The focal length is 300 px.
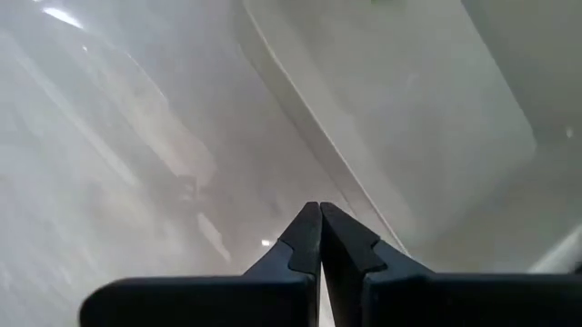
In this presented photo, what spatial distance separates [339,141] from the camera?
168 millimetres

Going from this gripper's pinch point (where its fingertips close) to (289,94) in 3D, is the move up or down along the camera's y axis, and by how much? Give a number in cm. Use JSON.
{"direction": "up", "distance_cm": 5.7}

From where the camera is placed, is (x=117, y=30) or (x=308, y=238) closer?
(x=308, y=238)

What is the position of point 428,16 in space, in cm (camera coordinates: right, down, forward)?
(7.9, -8.8, 17.5)

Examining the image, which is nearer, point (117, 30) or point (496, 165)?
point (117, 30)

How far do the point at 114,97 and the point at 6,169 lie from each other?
0.196 feet

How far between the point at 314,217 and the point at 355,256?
0.95 inches

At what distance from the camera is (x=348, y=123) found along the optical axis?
0.169 metres

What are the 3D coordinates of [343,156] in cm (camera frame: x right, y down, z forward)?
(2.7, -0.5, 16.9)

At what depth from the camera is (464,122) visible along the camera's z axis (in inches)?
7.11

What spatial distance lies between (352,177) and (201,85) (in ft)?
0.318

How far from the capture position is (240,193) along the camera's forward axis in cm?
16.0

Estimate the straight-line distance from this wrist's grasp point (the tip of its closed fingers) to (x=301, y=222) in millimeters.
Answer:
26

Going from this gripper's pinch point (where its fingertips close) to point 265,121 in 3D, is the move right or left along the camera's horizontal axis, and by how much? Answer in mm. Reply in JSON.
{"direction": "left", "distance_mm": 27}

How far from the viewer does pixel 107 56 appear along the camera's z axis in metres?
0.147

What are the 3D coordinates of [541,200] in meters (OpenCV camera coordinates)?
(0.145, 0.021, 0.172)

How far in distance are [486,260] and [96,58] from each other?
0.234 m

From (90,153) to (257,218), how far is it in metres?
0.091

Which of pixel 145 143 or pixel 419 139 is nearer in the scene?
pixel 145 143

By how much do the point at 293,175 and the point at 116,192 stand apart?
0.299ft

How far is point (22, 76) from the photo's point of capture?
140 millimetres

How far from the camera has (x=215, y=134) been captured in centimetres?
15.7

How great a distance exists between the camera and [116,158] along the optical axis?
0.488ft

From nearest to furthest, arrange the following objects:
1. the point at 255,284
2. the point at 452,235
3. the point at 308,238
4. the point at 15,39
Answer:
the point at 255,284 < the point at 308,238 < the point at 15,39 < the point at 452,235

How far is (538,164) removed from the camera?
0.184 m

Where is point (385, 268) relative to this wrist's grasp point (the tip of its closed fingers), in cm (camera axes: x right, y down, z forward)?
(0.8, 0.3, -4.9)

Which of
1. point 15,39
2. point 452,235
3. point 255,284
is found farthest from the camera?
point 452,235
